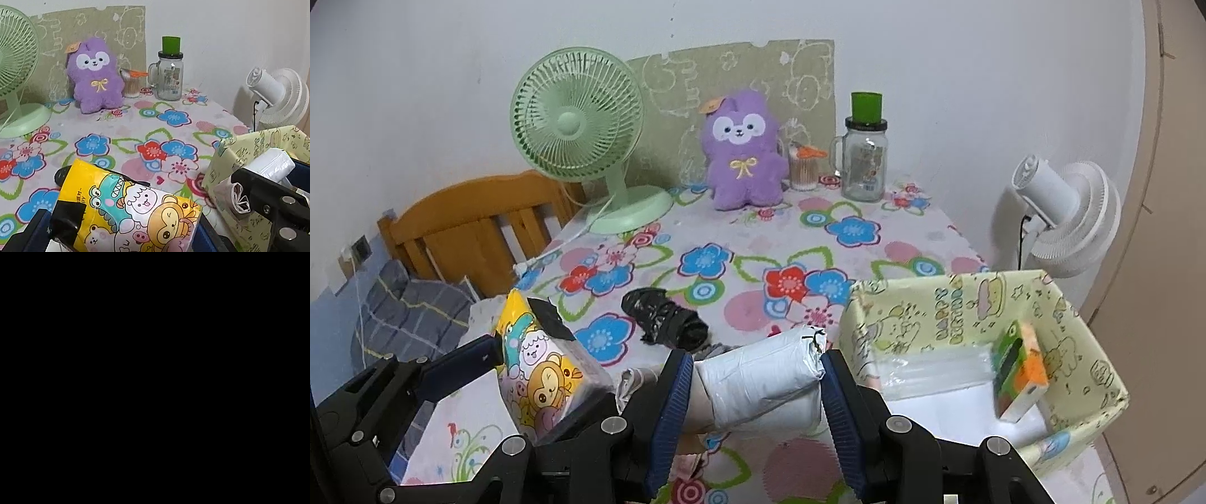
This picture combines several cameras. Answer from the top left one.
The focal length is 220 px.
The distance between the lens and the purple plush toy located at 95,75 is 53.6 cm.
The distance from the camera to the spot at pixel 99,82 is 53.8 cm.
The distance from the camera to the spot at pixel 10,213 comes out to 25.5 cm.
Along the camera's viewing axis, the green lid located at 171,46 is 56.9 cm out.
The distance from the camera to the spot at pixel 50,40 minus the distance to the yellow cartoon-printed tissue pack located at 134,225 comes out to 45.3 cm.
The nearer to the camera, of the box located at 231,162 and the spot at pixel 247,162, is the box located at 231,162.
The camera is separated from the spot at pixel 98,101 by 54.4 cm.
The distance between the lens and the spot at pixel 266,132 is 31.2 cm.
